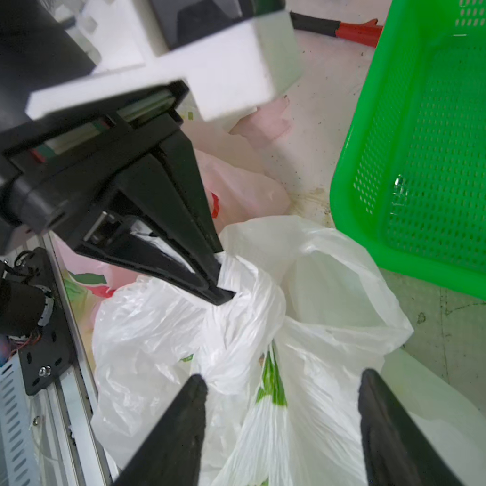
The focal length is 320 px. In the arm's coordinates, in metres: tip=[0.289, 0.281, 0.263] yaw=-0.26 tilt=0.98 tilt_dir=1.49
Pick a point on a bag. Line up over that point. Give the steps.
Bag: pixel (280, 349)
Spot straight below the gripper: (314, 390)
Gap right in the image: about -0.015 m
Gap up in the image: about 0.017 m
Image right, in the arm's axes = (cos(yaw), sin(yaw)) = (cos(-0.26), sin(-0.26)) = (0.966, -0.257)
Image up, in the arm's axes = (-sin(yaw), cos(yaw)) = (0.257, 0.966)
Move = gap right * image right + gap up * image up = -0.015 * (0.966, -0.257) + 0.017 * (0.257, 0.966) = (-0.010, 0.020) m
New position = tip + move = (0.289, 0.281) + (-0.010, 0.020) = (0.279, 0.301) m
Length of the move = sqrt((-0.010)^2 + 0.020^2) = 0.022 m
Lined up already (within 0.02 m)? 0.022 >= 0.02, so no
